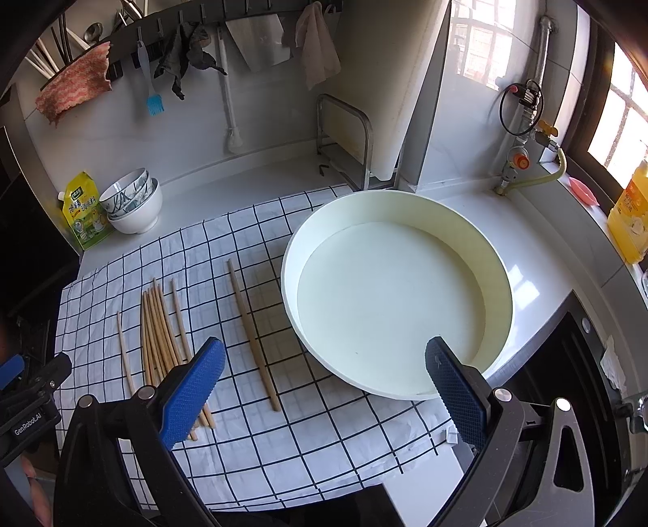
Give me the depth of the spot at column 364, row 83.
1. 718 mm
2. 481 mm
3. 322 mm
3
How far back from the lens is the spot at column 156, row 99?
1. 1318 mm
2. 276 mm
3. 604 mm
2
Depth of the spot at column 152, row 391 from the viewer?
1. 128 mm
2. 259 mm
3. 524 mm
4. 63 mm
4
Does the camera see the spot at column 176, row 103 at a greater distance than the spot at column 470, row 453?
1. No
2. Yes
2
